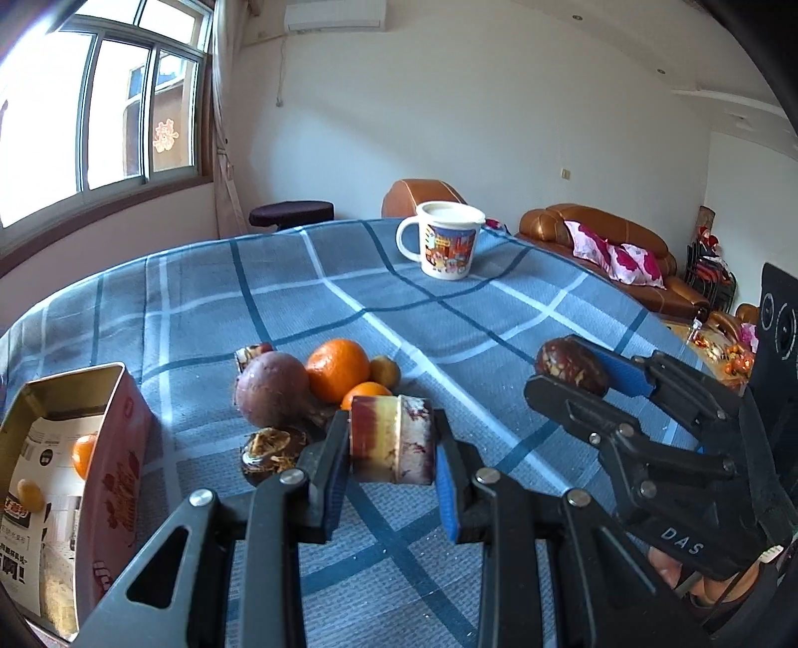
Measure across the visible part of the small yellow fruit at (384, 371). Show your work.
Physical size ≈ 2.5 cm
Endpoints: (370, 364), (400, 379)
Size in the image = √((400 - 370)² + (379 - 364)²) = 34 px
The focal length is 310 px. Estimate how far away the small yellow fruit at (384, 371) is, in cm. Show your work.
Distance = focal length · physical size / size in the image = 310 · 2.5 / 34 = 22.8 cm
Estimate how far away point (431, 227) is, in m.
0.383
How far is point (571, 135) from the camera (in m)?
1.915
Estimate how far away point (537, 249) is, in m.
0.415
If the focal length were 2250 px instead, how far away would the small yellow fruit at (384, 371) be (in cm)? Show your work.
Distance = focal length · physical size / size in the image = 2250 · 2.5 / 34 = 165.4 cm
